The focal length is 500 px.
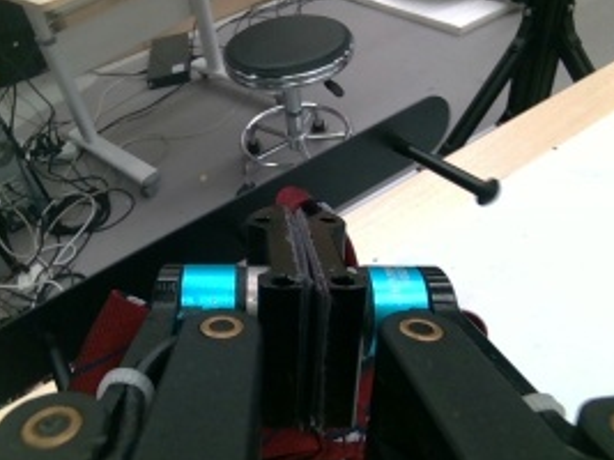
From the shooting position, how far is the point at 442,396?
61 millimetres

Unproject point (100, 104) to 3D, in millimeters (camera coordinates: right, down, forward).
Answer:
(-892, -541, 2050)

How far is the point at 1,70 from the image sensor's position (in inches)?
87.46

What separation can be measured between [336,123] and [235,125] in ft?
1.289

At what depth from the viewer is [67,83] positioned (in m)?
1.494

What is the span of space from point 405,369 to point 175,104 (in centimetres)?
204.5

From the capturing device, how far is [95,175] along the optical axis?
5.394ft

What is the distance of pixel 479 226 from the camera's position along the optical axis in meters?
0.405

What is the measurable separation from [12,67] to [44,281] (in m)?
1.502

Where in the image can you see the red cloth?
(102, 336)

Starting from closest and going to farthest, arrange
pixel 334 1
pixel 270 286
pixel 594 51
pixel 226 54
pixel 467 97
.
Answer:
pixel 270 286 < pixel 226 54 < pixel 467 97 < pixel 594 51 < pixel 334 1

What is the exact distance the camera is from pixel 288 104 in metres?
1.400

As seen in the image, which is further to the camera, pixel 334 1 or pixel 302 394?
pixel 334 1

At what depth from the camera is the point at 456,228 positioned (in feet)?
1.332

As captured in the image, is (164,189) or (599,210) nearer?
(599,210)

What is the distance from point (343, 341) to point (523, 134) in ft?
1.603

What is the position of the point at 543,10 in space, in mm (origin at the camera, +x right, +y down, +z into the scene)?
(569, -535, 1283)

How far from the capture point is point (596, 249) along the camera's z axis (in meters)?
0.379
